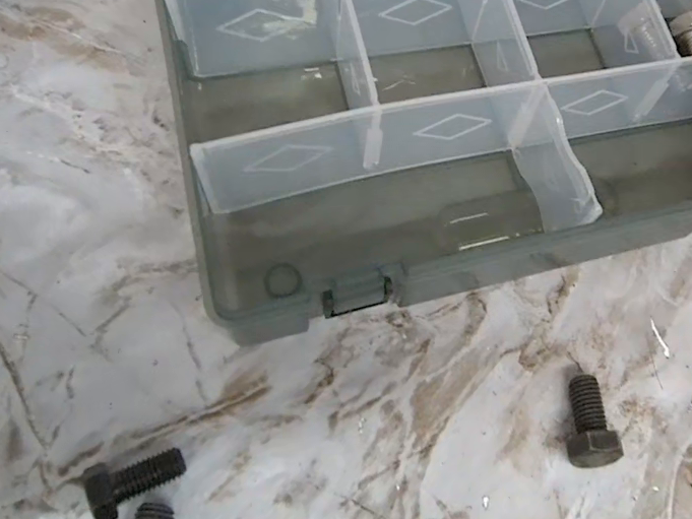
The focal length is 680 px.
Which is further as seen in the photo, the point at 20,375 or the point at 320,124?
the point at 20,375

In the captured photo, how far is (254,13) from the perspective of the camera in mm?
311

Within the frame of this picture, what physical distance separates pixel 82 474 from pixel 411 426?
0.12 metres

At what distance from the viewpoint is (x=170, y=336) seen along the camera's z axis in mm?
302

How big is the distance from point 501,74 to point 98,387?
216 mm

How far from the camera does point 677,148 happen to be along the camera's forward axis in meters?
0.34

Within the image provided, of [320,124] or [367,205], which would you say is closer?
[320,124]

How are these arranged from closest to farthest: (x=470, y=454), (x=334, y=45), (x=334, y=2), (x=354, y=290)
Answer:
(x=354, y=290) → (x=470, y=454) → (x=334, y=2) → (x=334, y=45)

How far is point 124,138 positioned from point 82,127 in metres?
0.02

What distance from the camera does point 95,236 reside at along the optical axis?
316 mm

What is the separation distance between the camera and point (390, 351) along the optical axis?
0.30 metres

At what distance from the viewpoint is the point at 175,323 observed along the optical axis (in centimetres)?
30.4

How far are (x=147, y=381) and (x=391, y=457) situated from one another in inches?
3.95

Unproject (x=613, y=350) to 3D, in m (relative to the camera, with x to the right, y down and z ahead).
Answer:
(0.124, 0.040, 0.302)

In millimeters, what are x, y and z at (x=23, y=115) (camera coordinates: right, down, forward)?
(-137, -61, 335)

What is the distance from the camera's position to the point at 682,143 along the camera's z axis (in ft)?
1.12

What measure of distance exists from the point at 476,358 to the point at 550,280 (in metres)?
0.05

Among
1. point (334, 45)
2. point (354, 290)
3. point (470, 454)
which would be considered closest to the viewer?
point (354, 290)

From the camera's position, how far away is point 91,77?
0.34 meters

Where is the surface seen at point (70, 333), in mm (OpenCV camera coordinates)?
(-105, 27, 302)

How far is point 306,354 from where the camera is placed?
0.985ft

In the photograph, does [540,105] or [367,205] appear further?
[367,205]

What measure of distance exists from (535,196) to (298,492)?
0.16m
